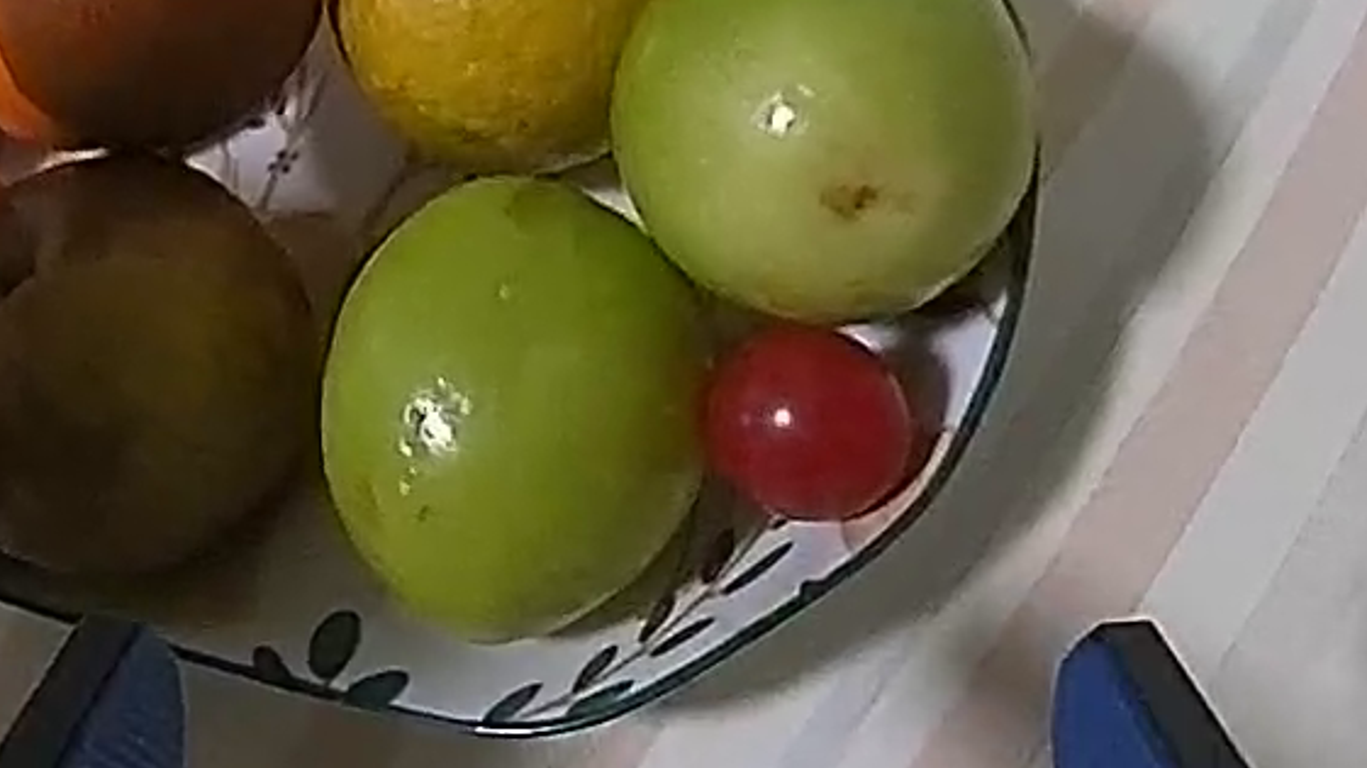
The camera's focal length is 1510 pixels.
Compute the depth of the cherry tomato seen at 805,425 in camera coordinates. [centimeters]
18.5 centimeters
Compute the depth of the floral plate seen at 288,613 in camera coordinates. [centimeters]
22.1 centimeters
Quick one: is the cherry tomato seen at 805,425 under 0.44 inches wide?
No
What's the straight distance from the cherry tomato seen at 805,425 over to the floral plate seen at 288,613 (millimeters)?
88 millimeters
